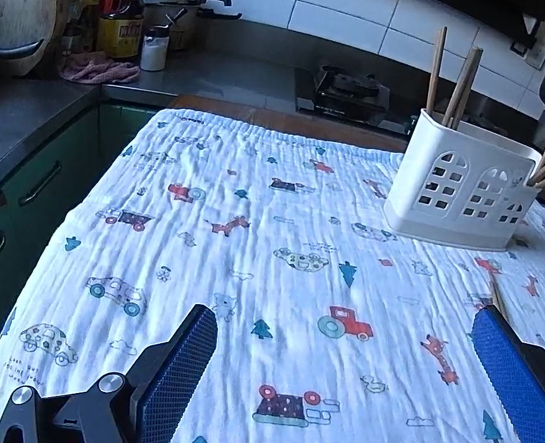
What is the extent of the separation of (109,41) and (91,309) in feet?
2.495

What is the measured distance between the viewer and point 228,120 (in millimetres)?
577

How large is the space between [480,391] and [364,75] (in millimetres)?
996

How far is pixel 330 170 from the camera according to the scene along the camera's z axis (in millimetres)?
508

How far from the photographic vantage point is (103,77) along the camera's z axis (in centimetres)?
65.3

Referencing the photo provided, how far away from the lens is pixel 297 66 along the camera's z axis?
111.8cm

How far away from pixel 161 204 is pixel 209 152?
0.456ft

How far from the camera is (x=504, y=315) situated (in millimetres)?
306

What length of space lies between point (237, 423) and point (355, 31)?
119.8 cm

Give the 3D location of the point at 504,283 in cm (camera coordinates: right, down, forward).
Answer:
(27.7, 7.8, 35.8)

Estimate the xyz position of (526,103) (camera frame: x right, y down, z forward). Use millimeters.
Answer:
(1042, -508, 1144)

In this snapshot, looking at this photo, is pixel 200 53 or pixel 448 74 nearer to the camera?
pixel 200 53

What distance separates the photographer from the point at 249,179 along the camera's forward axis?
0.441m

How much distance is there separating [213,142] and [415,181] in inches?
11.45

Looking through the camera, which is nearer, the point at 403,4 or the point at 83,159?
the point at 83,159

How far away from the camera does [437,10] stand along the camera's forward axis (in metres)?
0.980

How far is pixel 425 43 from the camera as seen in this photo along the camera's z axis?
41.80 inches

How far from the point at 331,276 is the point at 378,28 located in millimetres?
1058

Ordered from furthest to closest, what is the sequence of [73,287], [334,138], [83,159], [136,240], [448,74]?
1. [448,74]
2. [83,159]
3. [334,138]
4. [136,240]
5. [73,287]

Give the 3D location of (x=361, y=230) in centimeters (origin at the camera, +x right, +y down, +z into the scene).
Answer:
(10.3, 1.1, 40.0)

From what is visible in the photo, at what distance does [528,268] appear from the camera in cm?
40.0

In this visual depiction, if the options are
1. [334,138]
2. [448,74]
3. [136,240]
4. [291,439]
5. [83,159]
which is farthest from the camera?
[448,74]

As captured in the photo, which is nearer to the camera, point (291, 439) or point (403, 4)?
point (291, 439)
